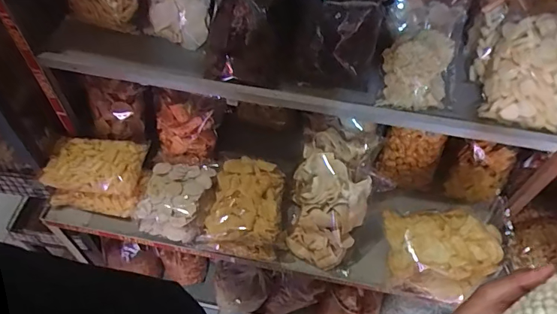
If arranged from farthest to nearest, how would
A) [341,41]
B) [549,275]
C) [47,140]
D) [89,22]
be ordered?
[47,140]
[89,22]
[341,41]
[549,275]

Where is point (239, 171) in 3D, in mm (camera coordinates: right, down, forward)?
(-90, 34, 978)

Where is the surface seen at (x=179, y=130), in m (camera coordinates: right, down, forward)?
(-0.237, -0.063, 1.000)

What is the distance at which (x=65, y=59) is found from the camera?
839 mm

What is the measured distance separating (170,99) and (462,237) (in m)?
0.715

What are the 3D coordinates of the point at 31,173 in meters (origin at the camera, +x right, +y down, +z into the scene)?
(-0.595, 0.039, 1.011)

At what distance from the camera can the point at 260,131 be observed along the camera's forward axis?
1171 mm

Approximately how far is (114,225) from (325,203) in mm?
505

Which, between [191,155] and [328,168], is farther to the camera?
[191,155]

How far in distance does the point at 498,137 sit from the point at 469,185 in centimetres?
23.8

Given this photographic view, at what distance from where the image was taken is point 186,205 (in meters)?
0.971

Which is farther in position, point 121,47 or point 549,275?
point 121,47

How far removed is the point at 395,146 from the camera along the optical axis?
1.008 metres

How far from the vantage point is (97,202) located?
3.267 feet

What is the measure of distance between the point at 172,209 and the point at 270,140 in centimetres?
34.8

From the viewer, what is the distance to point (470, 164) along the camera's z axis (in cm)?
98.8

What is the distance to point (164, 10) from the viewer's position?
0.857 m

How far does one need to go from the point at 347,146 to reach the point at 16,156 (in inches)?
30.02

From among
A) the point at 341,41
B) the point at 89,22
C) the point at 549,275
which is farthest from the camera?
the point at 89,22

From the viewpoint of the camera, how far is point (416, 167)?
3.331 ft

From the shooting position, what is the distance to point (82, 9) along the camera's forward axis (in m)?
0.881

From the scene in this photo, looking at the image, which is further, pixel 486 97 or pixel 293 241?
pixel 293 241

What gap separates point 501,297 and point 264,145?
88.3cm
